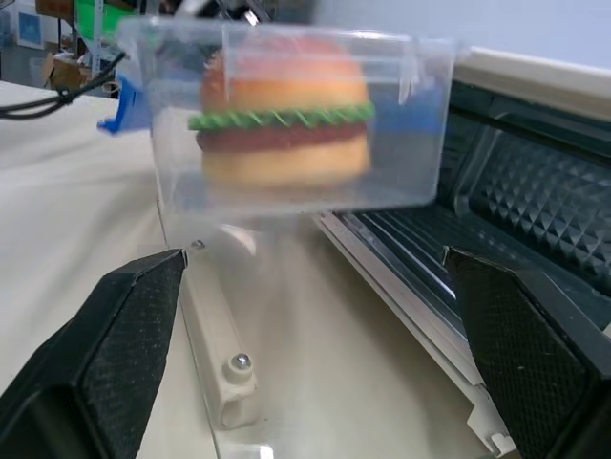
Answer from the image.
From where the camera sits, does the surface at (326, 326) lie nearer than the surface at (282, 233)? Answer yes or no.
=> Yes.
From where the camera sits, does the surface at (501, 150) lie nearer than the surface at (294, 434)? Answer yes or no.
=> No.
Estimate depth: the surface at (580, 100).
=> Approximately 17.2 centimeters.
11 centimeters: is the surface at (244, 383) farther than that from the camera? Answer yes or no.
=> Yes.
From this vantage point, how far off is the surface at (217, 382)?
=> Approximately 18.8 centimeters.
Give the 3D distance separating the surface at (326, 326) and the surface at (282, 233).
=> Approximately 12.9 centimeters.
